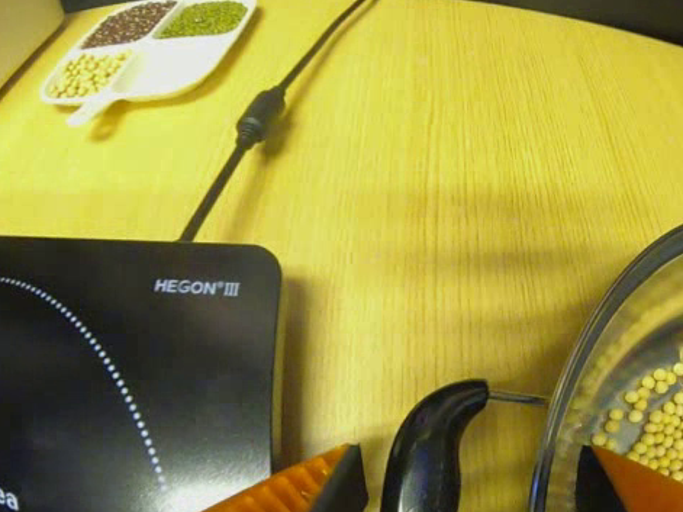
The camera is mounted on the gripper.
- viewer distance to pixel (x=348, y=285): 221 mm.
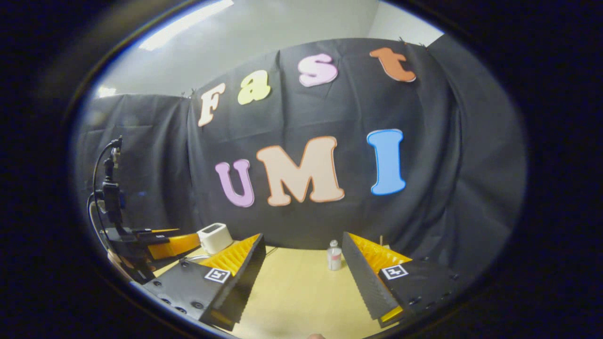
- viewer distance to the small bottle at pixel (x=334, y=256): 518 mm.
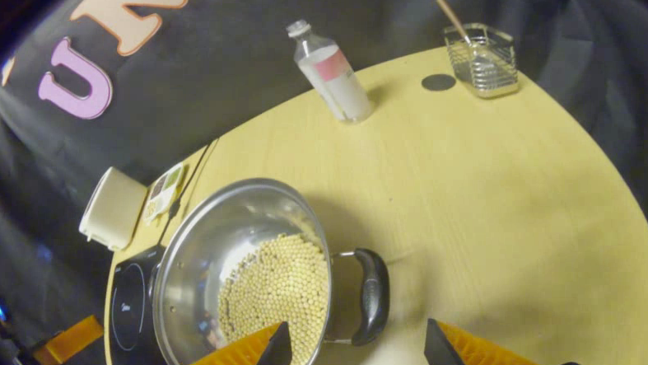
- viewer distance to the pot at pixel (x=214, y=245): 332 mm.
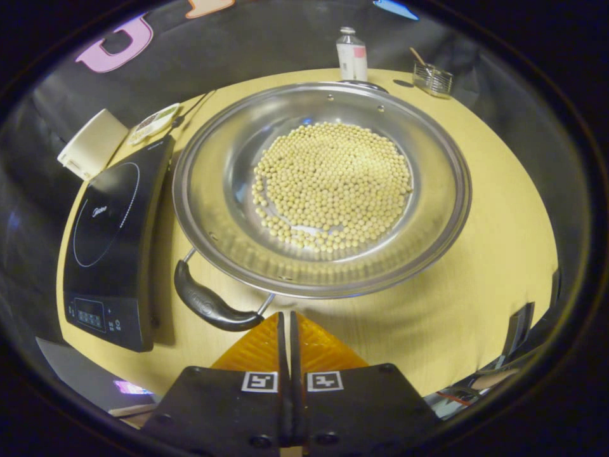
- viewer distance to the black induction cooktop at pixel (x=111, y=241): 172 mm.
